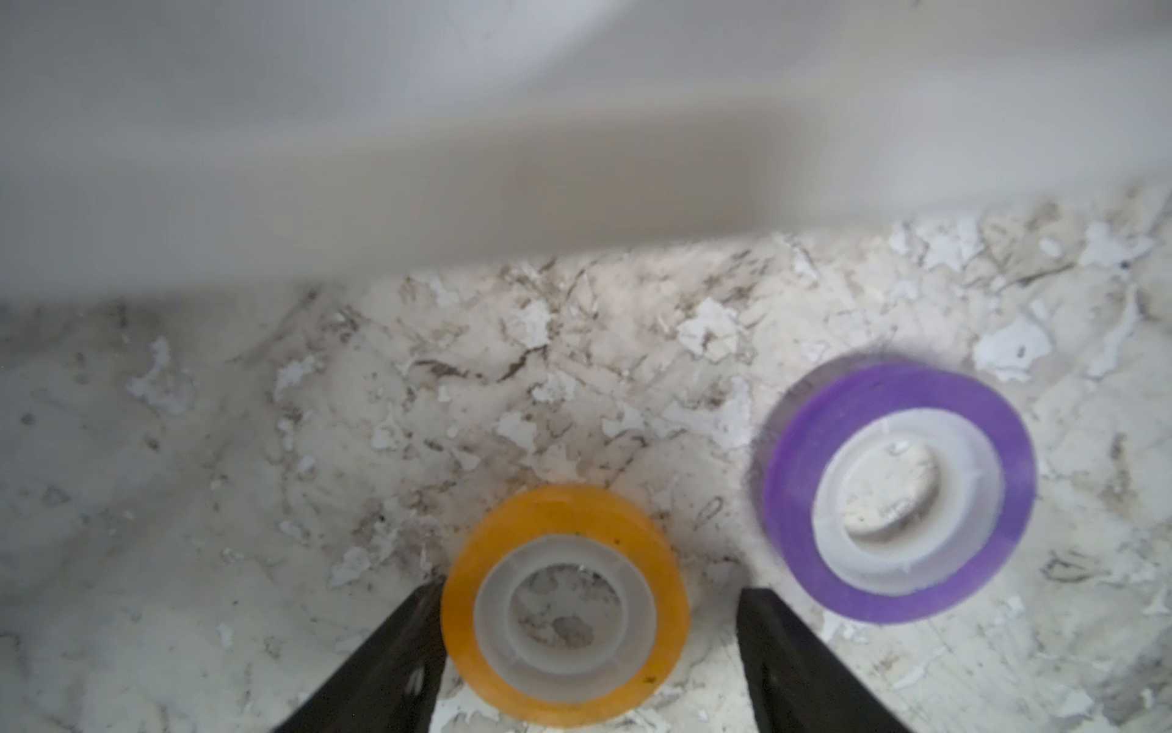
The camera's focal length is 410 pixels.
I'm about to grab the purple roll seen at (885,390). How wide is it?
2.1 in
